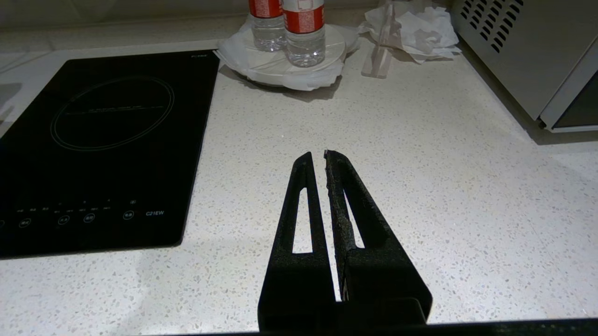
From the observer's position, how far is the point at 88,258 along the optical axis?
1.068 ft

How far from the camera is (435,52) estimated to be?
542 millimetres

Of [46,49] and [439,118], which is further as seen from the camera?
[46,49]

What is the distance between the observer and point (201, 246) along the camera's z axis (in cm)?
33.0

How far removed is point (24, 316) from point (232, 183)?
0.783ft

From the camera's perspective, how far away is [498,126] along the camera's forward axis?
436 mm

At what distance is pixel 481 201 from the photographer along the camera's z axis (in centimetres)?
35.4

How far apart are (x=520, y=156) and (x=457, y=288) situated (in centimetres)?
22.1

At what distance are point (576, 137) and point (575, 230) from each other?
0.544 feet

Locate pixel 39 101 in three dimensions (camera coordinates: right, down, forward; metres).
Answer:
(-0.446, -0.119, 0.512)

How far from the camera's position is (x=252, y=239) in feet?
1.095

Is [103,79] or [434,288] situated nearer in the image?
[434,288]

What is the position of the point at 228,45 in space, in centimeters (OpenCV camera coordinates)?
(-12.4, -21.9, 52.7)

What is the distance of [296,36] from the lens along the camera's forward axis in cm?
46.3

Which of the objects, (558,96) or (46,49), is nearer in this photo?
(558,96)

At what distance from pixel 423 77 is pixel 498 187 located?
0.242m

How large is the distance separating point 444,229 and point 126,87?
0.548 m

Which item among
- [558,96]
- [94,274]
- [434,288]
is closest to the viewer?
[434,288]

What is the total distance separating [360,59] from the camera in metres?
0.562

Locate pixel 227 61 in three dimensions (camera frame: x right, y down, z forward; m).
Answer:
(-0.123, -0.186, 0.513)

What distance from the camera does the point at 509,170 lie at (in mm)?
382

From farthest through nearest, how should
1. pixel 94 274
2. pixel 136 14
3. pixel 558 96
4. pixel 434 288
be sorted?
pixel 136 14 > pixel 558 96 > pixel 94 274 > pixel 434 288

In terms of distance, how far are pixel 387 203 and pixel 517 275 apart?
0.144 m
